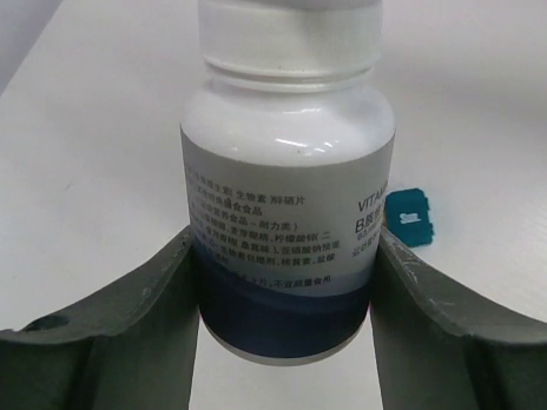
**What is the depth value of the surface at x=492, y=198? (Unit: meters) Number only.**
0.315

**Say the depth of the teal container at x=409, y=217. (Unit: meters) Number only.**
0.313

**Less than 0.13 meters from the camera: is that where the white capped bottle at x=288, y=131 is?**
Yep.

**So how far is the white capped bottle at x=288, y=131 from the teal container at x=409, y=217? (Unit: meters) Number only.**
0.245

